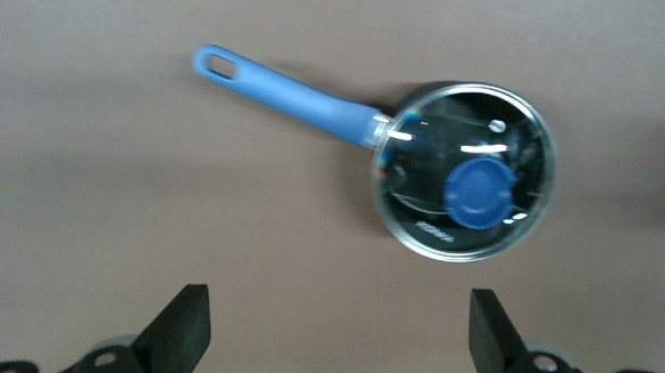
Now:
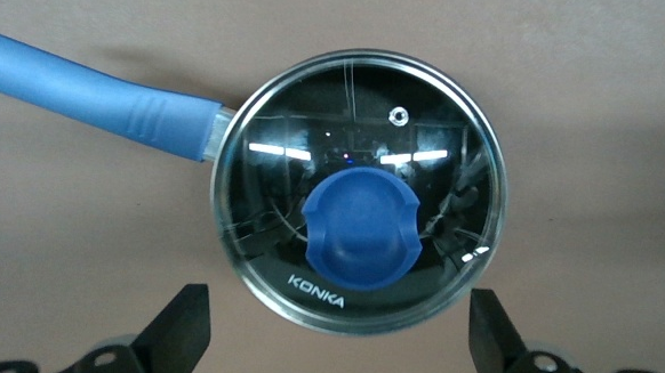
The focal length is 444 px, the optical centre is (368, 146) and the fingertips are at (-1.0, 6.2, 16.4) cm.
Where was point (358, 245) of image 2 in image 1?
[475, 202]
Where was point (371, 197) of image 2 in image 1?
[487, 175]
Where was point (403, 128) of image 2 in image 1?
[500, 133]
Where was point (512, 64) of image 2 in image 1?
[556, 86]
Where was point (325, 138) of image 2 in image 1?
[449, 137]
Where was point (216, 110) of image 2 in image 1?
[373, 113]
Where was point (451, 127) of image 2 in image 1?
[528, 133]
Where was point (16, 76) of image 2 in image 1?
[268, 91]
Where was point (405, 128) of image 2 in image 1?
[501, 133]
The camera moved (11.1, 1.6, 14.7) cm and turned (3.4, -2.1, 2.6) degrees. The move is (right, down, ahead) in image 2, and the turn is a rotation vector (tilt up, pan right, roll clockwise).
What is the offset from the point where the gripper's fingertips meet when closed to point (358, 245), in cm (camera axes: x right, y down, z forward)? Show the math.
Same point in image 1: (475, 202)
Lens distortion: small
Corrected for the turn = (475, 202) rotated by (-3.4, 2.1, -2.6) degrees = (497, 224)
Shift in x = 497 - 358 = 139 px
Pixels from centre = 497 - 368 = 129 px
Depth = (focal length * move right - pixels from centre * move ahead) / shift = (444 * 11.1 - 129 * 14.7) / 139 = (4928.4 - 1896.3) / 139 = 3032.1 / 139 = 21.8 cm
Right of the camera = (x - centre x) * depth / focal length = (358 - 368) * 21.8 / 444 = -0.5 cm
Down from the camera = (y - centre y) * depth / focal length = (245 - 146) * 21.8 / 444 = 4.9 cm
Offset = (right, down, depth) - fingertips = (-0.5, 4.9, 21.8) - (-1.0, 6.2, 16.4) = (0.5, -1.3, 5.4) cm
Between the fingers? no
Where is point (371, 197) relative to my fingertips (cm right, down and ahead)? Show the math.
Same point in image 1: (487, 175)
Lens distortion: small
Corrected for the turn = (487, 175) rotated by (-3.4, 2.1, -2.6) degrees = (507, 196)
Shift in x = 507 - 371 = 136 px
Pixels from centre = 507 - 368 = 139 px
Depth = (focal length * move right - pixels from centre * move ahead) / shift = (444 * 11.1 - 139 * 14.7) / 136 = (4928.4 - 2043.3) / 136 = 2885.1 / 136 = 21.2 cm
Right of the camera = (x - centre x) * depth / focal length = (371 - 368) * 21.2 / 444 = 0.1 cm
Down from the camera = (y - centre y) * depth / focal length = (197 - 146) * 21.2 / 444 = 2.4 cm
Offset = (right, down, depth) - fingertips = (0.1, 2.4, 21.2) - (-1.0, 6.2, 16.4) = (1.1, -3.8, 4.8) cm
Between the fingers? no
